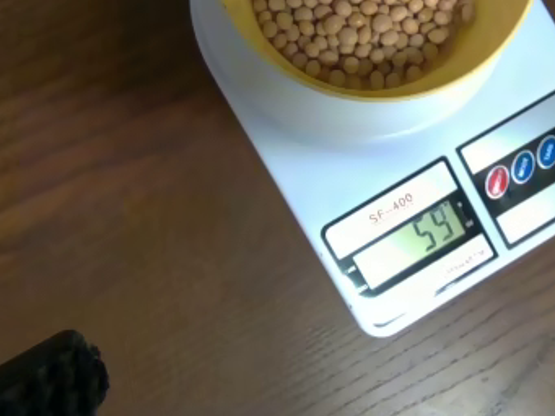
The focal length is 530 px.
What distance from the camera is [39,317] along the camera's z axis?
0.883 feet

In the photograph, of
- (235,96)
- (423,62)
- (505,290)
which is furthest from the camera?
(505,290)

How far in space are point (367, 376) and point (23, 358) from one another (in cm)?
20.4

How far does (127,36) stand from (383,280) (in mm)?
171

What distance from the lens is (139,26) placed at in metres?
0.264

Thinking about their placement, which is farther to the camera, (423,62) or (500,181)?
(500,181)

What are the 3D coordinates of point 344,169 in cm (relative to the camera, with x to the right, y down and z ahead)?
(3.0, -1.7, 23.7)

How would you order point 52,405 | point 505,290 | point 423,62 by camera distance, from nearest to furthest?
point 52,405
point 423,62
point 505,290

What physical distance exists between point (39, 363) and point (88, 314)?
0.622 feet

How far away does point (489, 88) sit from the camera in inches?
9.18

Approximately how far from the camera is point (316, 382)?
264 mm

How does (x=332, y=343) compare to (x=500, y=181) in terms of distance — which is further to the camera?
(x=332, y=343)

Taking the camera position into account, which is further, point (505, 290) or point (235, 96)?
point (505, 290)

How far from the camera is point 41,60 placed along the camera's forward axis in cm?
26.7

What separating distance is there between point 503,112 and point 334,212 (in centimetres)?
9.1

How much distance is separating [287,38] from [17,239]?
16.4 centimetres

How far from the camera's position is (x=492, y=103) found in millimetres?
234

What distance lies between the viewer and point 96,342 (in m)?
0.268

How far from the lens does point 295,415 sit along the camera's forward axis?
26.4cm

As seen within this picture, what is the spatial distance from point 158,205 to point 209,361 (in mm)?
80

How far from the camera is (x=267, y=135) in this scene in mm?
237

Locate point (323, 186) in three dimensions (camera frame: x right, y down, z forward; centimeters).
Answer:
(2.1, -1.0, 23.7)

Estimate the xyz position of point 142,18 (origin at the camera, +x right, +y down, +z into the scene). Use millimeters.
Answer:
(-66, -94, 264)
